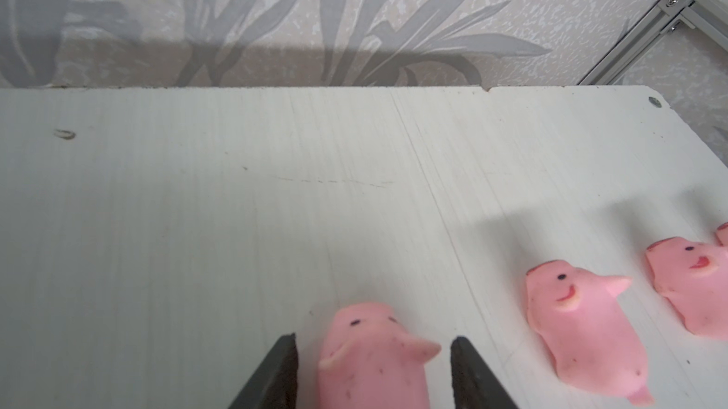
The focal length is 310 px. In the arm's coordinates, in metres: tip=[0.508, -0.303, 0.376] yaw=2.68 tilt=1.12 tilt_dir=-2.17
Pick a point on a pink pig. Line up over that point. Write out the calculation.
Pink pig: pixel (371, 375)
Where the gripper would land: (375, 358)
Offset right in the picture: about -0.004 m
Offset up in the picture: about -0.005 m
Picture right, in the arm's axes = (cos(yaw), sin(yaw)) = (cos(2.68), sin(2.68)) = (-0.895, 0.445)
Picture up, in the arm's axes = (-sin(yaw), cos(yaw)) = (-0.445, -0.895)
Move = offset right * picture right + offset up * picture up = -0.004 * (-0.895, 0.445) + (-0.005) * (-0.445, -0.895) = (0.006, 0.003) m
New position = tip + move = (0.508, -0.303) + (0.006, 0.003) = (0.514, -0.300) m
Length of the move = sqrt(0.006^2 + 0.003^2) = 0.007 m
Lined up already (within 0.02 m)? 0.007 < 0.02, so yes
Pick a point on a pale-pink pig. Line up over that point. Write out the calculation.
Pale-pink pig: pixel (579, 321)
Where the gripper would land: (375, 358)
Offset right in the picture: about 0.074 m
Offset up in the picture: about 0.012 m
Picture right, in the arm's axes = (cos(yaw), sin(yaw)) = (cos(2.68), sin(2.68)) = (-0.895, 0.445)
Picture up, in the arm's axes = (-sin(yaw), cos(yaw)) = (-0.445, -0.895)
Move = offset right * picture right + offset up * picture up = 0.074 * (-0.895, 0.445) + 0.012 * (-0.445, -0.895) = (-0.072, 0.022) m
New position = tip + move = (0.508, -0.303) + (-0.072, 0.022) = (0.436, -0.281) m
Length of the move = sqrt((-0.072)^2 + 0.022^2) = 0.075 m
Lined up already (within 0.02 m)? 0.075 >= 0.02, so no
